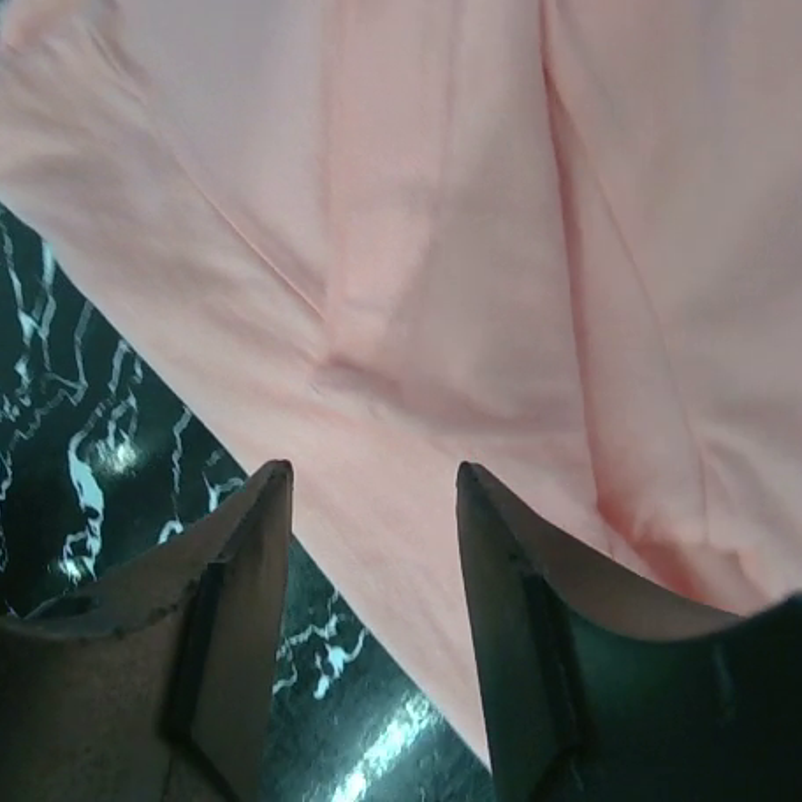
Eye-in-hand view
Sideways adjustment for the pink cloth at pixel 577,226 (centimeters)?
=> Right 5.3 cm.
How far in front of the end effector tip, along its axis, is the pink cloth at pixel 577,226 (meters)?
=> 0.065 m.
